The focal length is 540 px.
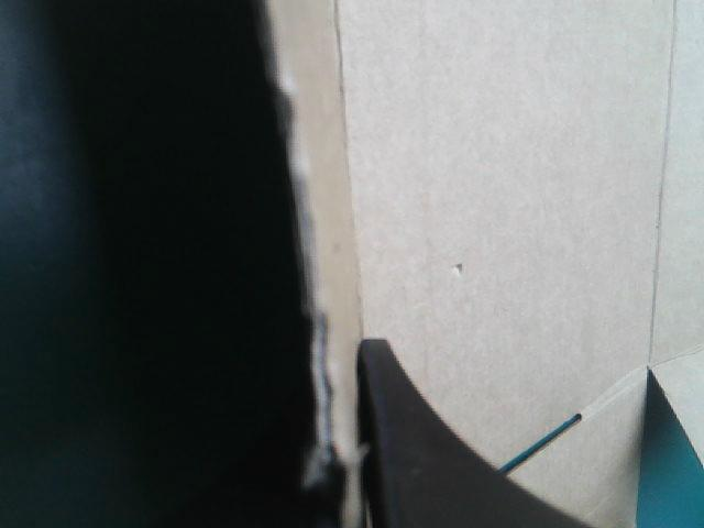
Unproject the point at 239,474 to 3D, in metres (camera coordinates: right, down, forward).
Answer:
(-0.014, 0.030, 0.070)

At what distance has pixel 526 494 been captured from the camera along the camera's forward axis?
6.4cm

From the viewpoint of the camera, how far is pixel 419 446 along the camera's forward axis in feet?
0.25

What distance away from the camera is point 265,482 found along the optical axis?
68 millimetres

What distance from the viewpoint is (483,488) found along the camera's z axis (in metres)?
0.07

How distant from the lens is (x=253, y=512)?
0.06 meters

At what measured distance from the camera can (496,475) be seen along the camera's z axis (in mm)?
68

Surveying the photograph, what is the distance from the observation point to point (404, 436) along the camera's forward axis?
3.10 inches

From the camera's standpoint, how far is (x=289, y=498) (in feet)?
0.21

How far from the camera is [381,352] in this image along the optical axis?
0.355 feet

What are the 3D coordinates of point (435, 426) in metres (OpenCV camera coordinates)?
(0.013, 0.028, 0.082)
